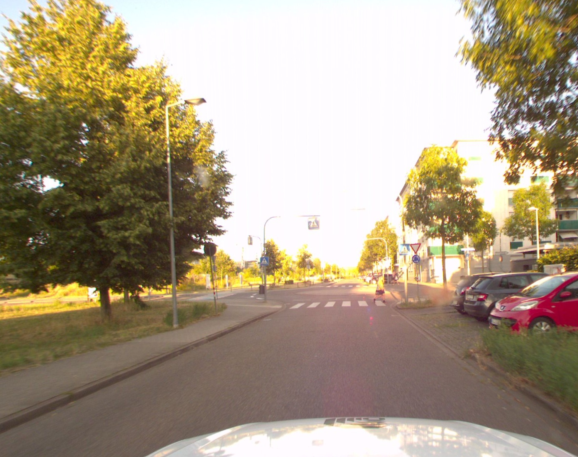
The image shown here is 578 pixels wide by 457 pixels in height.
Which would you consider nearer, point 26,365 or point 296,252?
point 26,365

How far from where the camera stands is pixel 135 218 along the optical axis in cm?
1208

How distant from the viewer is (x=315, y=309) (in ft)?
63.3

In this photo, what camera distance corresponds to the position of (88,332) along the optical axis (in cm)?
1154

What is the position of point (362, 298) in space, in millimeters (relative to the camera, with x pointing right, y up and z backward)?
(5397, -5012, -26270)

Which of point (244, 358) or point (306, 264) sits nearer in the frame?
point (244, 358)

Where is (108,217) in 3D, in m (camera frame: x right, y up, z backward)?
(-5.87, 0.27, -13.82)

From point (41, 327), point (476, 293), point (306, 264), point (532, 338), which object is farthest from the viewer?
point (306, 264)

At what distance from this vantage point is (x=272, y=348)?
333 inches

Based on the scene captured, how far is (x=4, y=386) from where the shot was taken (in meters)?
6.14

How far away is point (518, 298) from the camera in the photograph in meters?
7.54

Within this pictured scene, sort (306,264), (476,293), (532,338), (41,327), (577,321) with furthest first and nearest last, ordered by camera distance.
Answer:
(306,264) → (41,327) → (476,293) → (577,321) → (532,338)

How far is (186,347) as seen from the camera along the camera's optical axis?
916 centimetres

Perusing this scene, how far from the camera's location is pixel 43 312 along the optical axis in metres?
24.4

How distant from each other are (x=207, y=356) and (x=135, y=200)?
561cm

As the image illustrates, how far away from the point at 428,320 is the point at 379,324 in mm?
1795

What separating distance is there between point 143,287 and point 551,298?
1487 cm

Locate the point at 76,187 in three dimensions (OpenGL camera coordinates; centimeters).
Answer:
(-586, 107, -1201)

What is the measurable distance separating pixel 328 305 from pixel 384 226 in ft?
108

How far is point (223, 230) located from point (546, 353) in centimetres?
1319

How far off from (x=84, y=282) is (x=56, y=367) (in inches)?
224

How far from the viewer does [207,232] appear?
52.2 feet

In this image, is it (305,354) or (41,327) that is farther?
(41,327)
